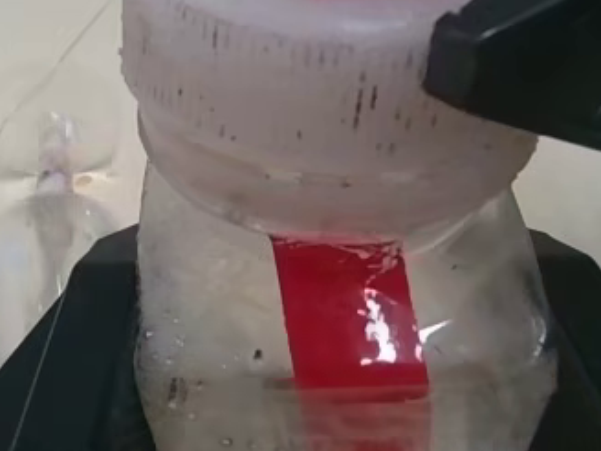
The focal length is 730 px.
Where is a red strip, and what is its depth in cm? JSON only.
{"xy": [361, 378], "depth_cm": 5.8}
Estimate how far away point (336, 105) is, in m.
0.054
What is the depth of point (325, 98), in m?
0.054
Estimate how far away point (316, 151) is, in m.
0.056
